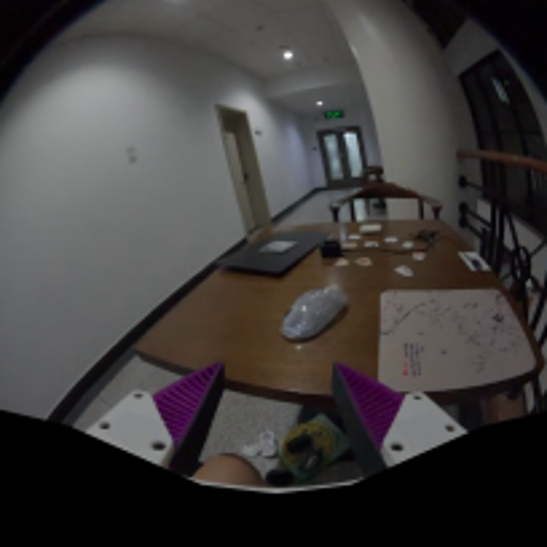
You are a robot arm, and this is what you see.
does the long brown table at [231, 317] sit further than 60 cm away from the lens
Return a boolean.
Answer:
False
Which is at less depth: the large white sheet at [438, 333] or the pale grey mouse at [315, 312]?
Answer:
large white sheet
Tell me the distance from the viewpoint to the spot at [395, 277]. [centimeters]
Answer:
30.2
